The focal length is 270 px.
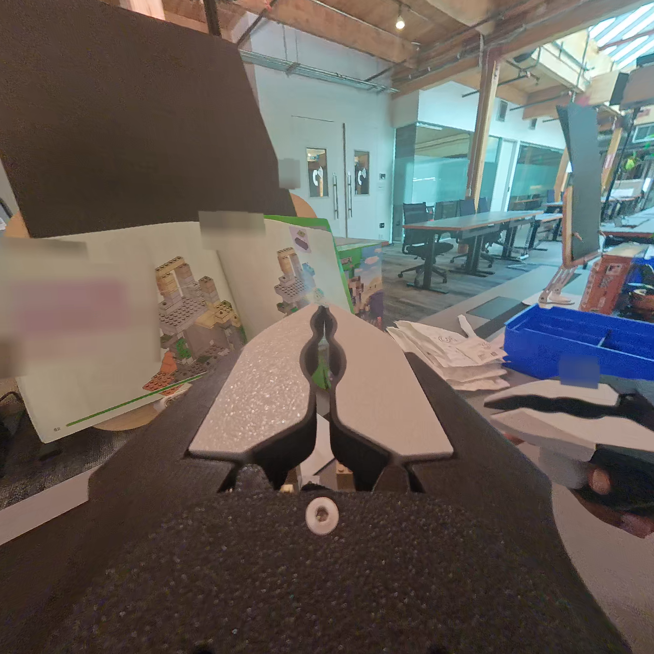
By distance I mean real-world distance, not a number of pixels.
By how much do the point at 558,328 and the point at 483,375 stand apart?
0.933ft

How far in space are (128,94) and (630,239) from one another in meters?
2.836

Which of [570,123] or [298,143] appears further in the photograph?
[298,143]

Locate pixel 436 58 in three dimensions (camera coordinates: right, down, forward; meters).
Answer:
(1.753, -4.290, 4.378)

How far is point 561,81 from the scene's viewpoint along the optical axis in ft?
15.698

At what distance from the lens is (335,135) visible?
485.1 centimetres

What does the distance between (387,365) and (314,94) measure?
5725 millimetres

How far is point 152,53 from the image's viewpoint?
0.329 metres

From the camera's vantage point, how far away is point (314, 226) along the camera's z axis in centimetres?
41.9

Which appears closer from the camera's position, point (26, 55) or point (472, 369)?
point (26, 55)

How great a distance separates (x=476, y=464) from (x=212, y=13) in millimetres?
1684

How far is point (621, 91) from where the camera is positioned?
1.983 meters

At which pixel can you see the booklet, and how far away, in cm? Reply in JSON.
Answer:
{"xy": [198, 318], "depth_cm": 30.4}

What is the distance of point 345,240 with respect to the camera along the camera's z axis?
3.251 ft

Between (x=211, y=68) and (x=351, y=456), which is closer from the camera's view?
(x=351, y=456)

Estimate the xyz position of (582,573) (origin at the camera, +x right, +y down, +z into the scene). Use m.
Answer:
(0.253, 0.243, 0.271)

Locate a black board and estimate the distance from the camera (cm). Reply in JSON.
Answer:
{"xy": [124, 124], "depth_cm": 30.0}

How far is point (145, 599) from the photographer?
40mm

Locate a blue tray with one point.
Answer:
(573, 339)

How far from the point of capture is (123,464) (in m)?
0.061
